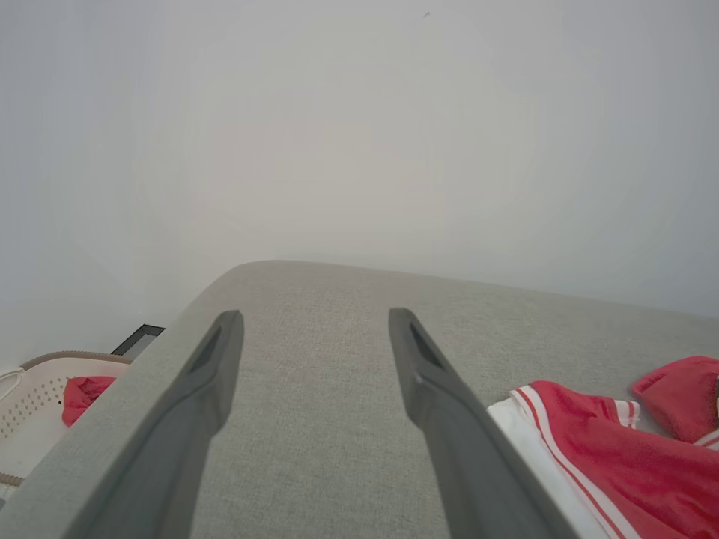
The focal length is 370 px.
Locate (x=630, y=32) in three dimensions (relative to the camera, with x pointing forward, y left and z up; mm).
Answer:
(522, -378, 331)

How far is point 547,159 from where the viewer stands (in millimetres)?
615

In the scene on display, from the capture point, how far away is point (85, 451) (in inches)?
9.89

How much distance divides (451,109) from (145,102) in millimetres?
541

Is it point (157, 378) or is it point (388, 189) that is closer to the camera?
point (157, 378)

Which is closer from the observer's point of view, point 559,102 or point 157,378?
point 157,378

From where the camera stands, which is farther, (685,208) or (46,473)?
(685,208)

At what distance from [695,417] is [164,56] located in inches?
31.64

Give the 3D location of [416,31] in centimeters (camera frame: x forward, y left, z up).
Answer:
(54.0, -8.4, 35.3)

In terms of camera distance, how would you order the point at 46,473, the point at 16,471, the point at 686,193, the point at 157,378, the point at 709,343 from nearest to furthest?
the point at 46,473 → the point at 157,378 → the point at 709,343 → the point at 16,471 → the point at 686,193

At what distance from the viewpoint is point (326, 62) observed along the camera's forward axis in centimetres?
57.0

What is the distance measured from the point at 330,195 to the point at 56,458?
543 millimetres

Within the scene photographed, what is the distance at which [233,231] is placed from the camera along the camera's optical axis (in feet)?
2.440

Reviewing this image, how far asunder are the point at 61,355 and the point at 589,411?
2.675ft

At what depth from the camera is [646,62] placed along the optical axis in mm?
539

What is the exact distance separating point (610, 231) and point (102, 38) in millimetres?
939

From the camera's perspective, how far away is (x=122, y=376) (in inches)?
12.78

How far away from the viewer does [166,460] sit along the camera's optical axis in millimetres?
59

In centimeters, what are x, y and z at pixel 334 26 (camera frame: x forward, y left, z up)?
(54.4, 3.8, 37.0)

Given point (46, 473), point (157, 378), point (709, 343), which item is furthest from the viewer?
point (709, 343)

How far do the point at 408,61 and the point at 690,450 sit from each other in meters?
0.553

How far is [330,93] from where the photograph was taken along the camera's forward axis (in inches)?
23.32

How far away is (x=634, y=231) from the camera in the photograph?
0.657m
